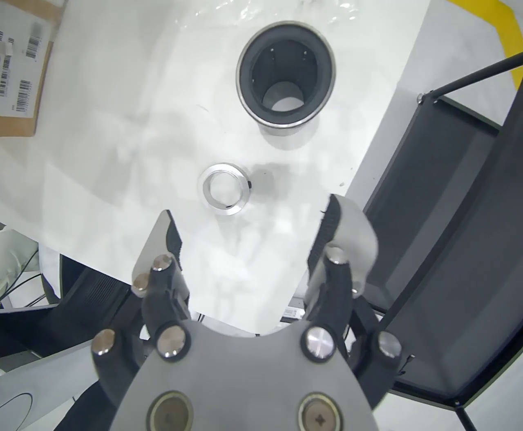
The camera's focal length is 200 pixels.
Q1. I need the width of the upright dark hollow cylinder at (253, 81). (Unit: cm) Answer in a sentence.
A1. My estimate is 5 cm.

